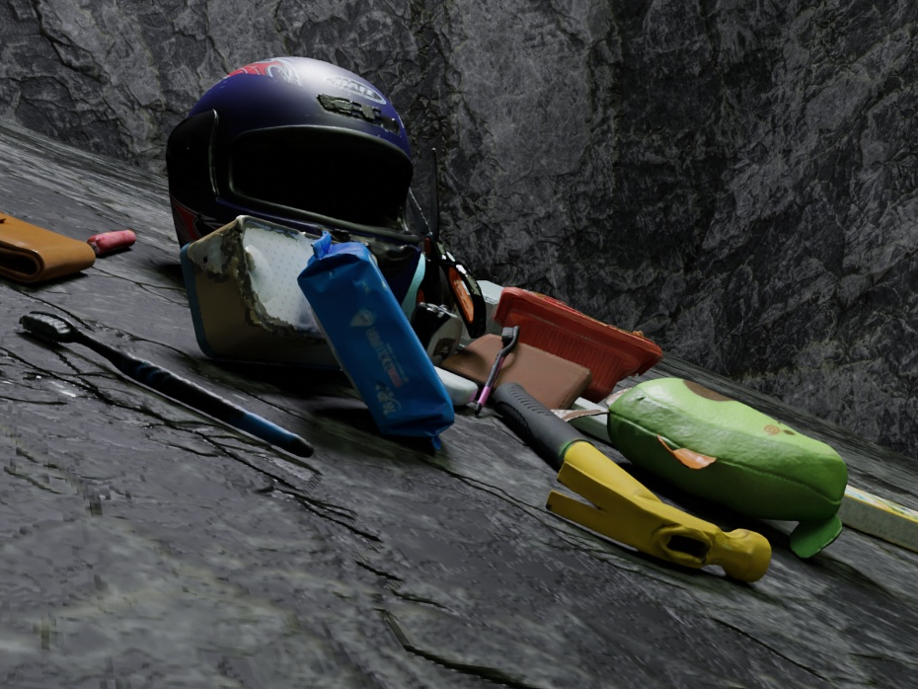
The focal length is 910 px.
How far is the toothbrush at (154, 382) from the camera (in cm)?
48.1
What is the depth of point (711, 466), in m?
0.708
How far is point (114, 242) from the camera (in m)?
0.886
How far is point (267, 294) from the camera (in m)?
0.633
